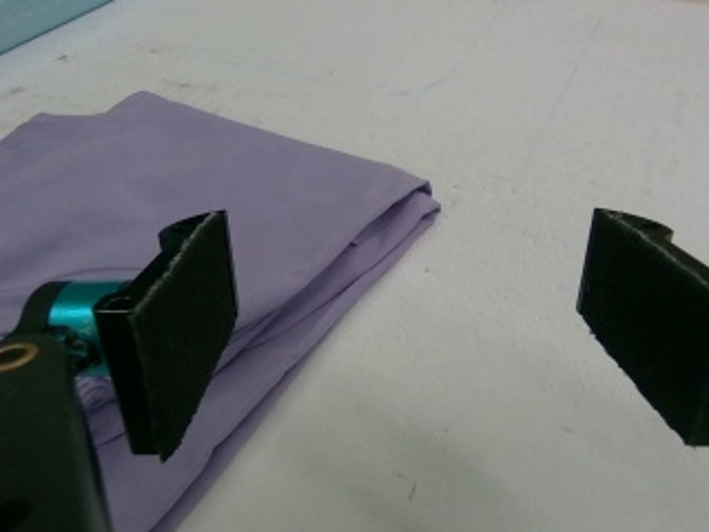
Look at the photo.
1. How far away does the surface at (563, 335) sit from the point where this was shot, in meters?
It's roughly 0.173 m from the lens.
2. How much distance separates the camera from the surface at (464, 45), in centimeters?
The depth is 33.2 cm.
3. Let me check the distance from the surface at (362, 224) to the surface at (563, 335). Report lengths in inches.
Straight line: 3.4 in.
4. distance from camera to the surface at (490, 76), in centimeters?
Roughly 30.1 cm.
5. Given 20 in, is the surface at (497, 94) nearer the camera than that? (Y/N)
Y
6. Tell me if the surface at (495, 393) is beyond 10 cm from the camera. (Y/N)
Y
